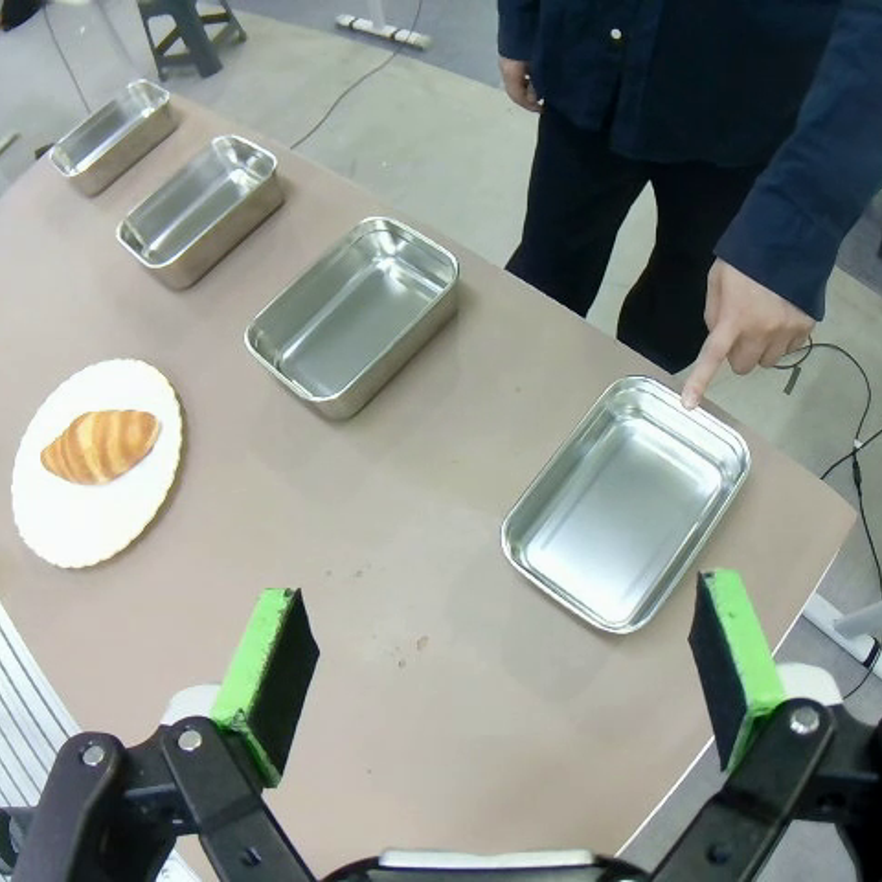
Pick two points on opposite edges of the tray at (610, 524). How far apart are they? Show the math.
Actual size ≈ 13.7 cm
Edge pixels: (556, 454), (697, 551)
Apparent size = √((697 − 556)² + (551 − 454)²) = 171 px
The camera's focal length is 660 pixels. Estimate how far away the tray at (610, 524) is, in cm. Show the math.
Distance from the camera = focal length × actual size / apparent size = 660 × 13.7 / 171 = 52.9 cm
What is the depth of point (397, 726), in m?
0.477
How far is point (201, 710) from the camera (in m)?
0.101
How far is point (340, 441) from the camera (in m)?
0.577
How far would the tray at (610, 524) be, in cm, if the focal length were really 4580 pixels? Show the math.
Distance from the camera = focal length × actual size / apparent size = 4580 × 13.7 / 171 = 366.9 cm
